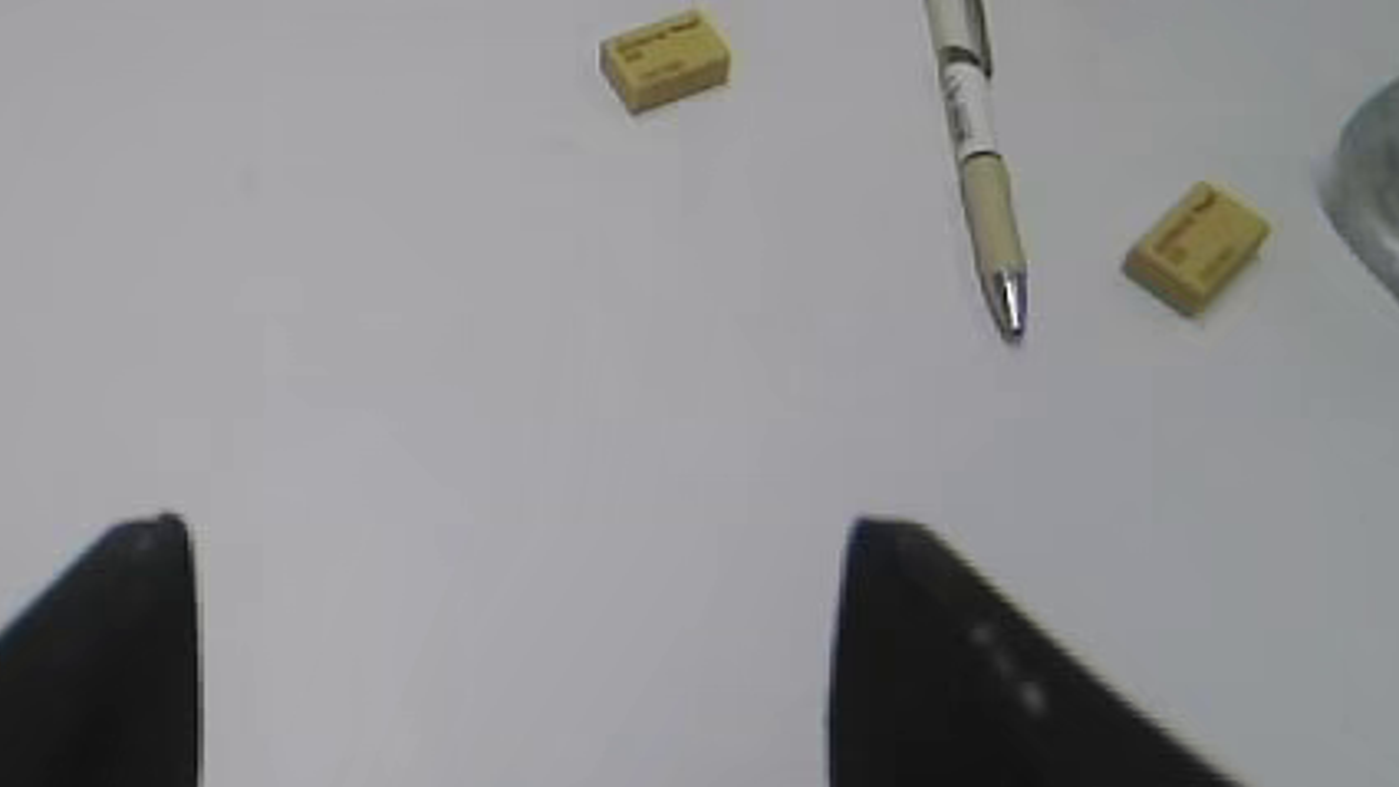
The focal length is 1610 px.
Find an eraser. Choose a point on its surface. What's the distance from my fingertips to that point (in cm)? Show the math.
Where the fingertips would meet: at (504, 626), depth ≈ 12.0 cm
Eraser: at (1209, 235), depth ≈ 41.6 cm
Forward = object depth - fingertip depth = 41.6 - 12.0 = 29.6 cm
Right of the fingertips ≈ 18.5 cm
Down from the fingertips ≈ -2.3 cm
Distance = √(forward² + right² + down²) = √(29.6² + 18.5² + (-2.3)²) = 35.0 cm
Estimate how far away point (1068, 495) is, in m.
0.381
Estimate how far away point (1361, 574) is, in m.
0.369
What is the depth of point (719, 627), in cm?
36.1
